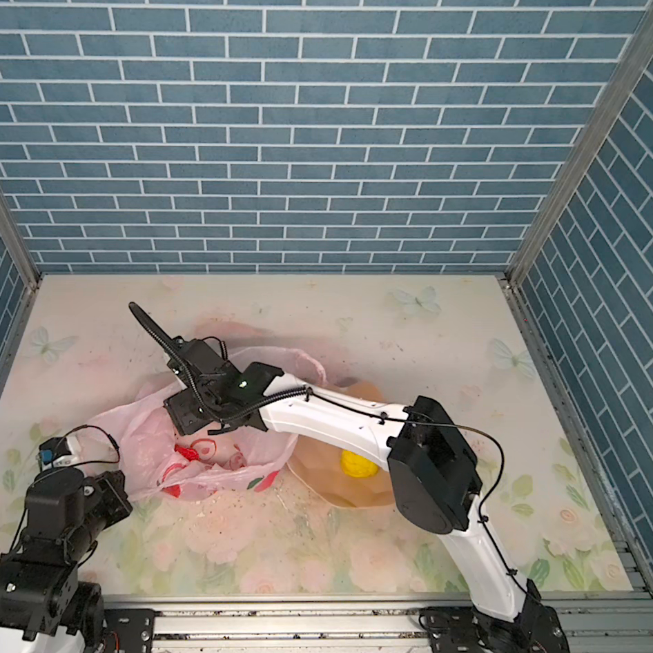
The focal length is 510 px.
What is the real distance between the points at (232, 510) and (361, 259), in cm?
67.0
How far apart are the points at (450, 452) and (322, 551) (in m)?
0.379
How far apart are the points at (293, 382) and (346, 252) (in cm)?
65.0
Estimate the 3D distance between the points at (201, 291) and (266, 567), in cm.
63.1
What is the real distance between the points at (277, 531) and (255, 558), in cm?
5.6
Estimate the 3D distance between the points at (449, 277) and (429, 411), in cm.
77.2
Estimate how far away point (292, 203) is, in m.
1.110
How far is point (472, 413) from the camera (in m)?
1.004
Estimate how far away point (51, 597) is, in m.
0.540
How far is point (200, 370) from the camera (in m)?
0.689
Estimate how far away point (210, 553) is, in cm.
83.2
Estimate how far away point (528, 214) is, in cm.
114.1
